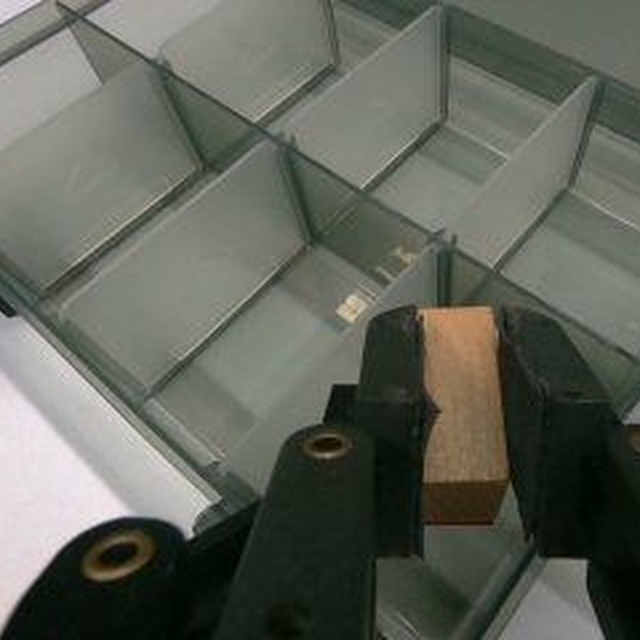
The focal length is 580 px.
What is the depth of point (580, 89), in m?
0.14
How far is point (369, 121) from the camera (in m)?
0.16
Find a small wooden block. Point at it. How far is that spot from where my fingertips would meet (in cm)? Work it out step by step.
Where the fingertips would meet: pixel (455, 353), depth ≈ 11.2 cm
Small wooden block: pixel (465, 412), depth ≈ 8.7 cm
Ahead = object depth − fingertip depth = 8.7 − 11.2 = -2.5 cm
Right of the fingertips ≈ 0.0 cm
Down from the fingertips ≈ 0.7 cm
Total distance = √(ahead² + right² + down²) = √((-2.5)² + 0.0² + 0.7²) = 2.6 cm
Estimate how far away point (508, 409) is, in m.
0.09
